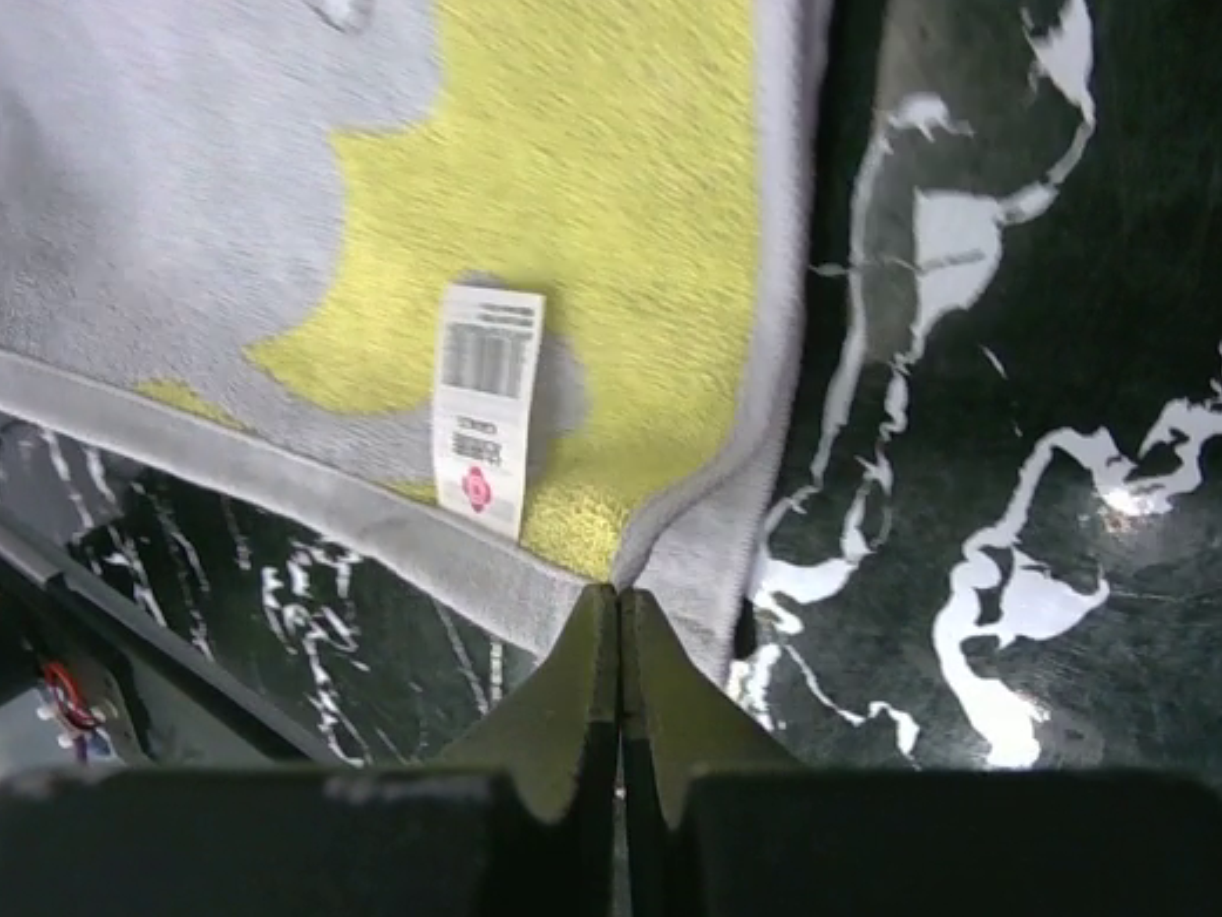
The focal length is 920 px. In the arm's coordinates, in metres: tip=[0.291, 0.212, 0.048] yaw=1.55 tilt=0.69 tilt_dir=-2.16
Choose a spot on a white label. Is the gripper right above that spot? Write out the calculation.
White label: pixel (489, 324)
Spot straight below the gripper: (740, 499)
Gap right in the picture ~ -0.056 m
Gap up in the picture ~ 0.027 m
Picture right, in the arm's axes = (cos(yaw), sin(yaw)) = (cos(1.55), sin(1.55)) = (0.021, 1.000)
Picture up, in the arm's axes = (-sin(yaw), cos(yaw)) = (-1.000, 0.021)
Move = gap right * picture right + gap up * picture up = -0.056 * (0.021, 1.000) + 0.027 * (-1.000, 0.021) = (-0.028, -0.055) m
Target = tip + move = (0.291, 0.212) + (-0.028, -0.055) = (0.263, 0.157) m
Length of the move = sqrt((-0.028)**2 + (-0.055)**2) = 0.062 m
Lined up (within 0.02 m)? 0.062 >= 0.02, so no
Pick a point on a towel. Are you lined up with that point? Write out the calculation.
Towel: pixel (275, 125)
Spot straight below the gripper: (740, 499)
Gap right in the picture ~ -0.111 m
Gap up in the picture ~ 0.062 m
Picture right, in the arm's axes = (cos(yaw), sin(yaw)) = (cos(1.55), sin(1.55)) = (0.021, 1.000)
Picture up, in the arm's axes = (-sin(yaw), cos(yaw)) = (-1.000, 0.021)
Move = gap right * picture right + gap up * picture up = -0.111 * (0.021, 1.000) + 0.062 * (-1.000, 0.021) = (-0.064, -0.110) m
Target = tip + move = (0.291, 0.212) + (-0.064, -0.110) = (0.227, 0.102) m
Length of the move = sqrt((-0.064)**2 + (-0.110)**2) = 0.127 m
Lined up (within 0.02 m)? 0.127 >= 0.02, so no
